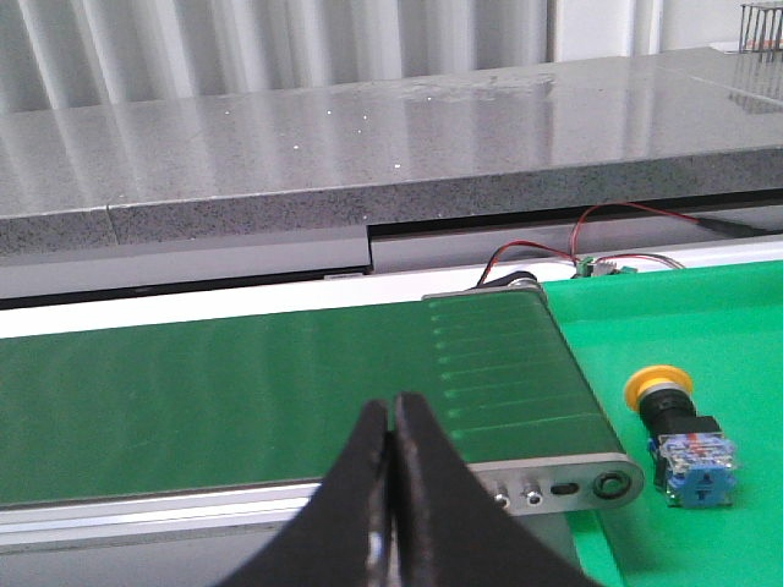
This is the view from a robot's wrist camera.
Q1. Determine whether the green belt near (245, 391) is within 5 in of the end-effector fingertips. (yes/no)
A1. no

Q2. Which way is the button near (680, 434) from the fingertips, left or right, and how far?
A2. 5.8 in right

Q3. Quick check: fingertips to the button near (680, 434), along the approach axis, how far?
A3. 6.7 in

